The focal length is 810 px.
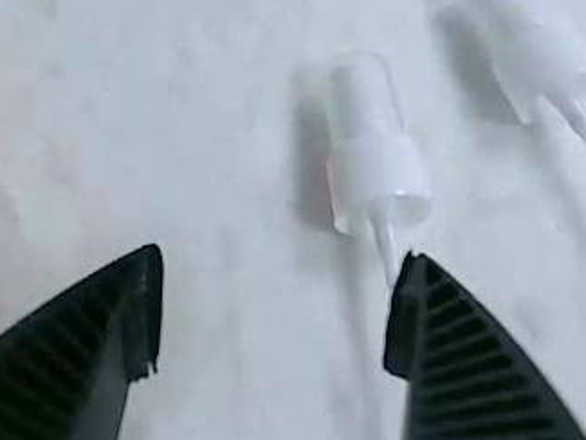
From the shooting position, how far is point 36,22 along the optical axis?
21.1cm

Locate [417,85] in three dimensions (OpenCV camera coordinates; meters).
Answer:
(0.033, -0.036, 0.219)

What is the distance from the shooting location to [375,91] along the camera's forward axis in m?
0.196

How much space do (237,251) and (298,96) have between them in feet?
0.154

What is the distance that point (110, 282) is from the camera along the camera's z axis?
12.3cm

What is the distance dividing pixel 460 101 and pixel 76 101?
10.0 cm

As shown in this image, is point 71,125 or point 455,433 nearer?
point 455,433

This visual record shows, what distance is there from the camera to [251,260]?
7.59 inches

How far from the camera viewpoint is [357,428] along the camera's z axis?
0.181 metres

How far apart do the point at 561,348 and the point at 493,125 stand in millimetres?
59

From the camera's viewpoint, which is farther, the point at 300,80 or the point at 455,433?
the point at 300,80

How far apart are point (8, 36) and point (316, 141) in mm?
86

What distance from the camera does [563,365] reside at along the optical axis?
0.194 meters

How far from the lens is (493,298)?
198mm

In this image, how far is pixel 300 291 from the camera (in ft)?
0.628

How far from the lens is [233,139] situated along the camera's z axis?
8.07 inches

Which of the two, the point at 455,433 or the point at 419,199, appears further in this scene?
the point at 419,199

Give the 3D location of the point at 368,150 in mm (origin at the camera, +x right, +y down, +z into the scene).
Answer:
(17, -16, 188)

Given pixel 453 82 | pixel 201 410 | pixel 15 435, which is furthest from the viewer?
pixel 453 82

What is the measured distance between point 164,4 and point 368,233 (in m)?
0.085

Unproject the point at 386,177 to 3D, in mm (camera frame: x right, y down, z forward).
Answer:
(21, -10, 185)

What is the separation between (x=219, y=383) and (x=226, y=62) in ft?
0.279

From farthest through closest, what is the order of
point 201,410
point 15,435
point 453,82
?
point 453,82, point 201,410, point 15,435
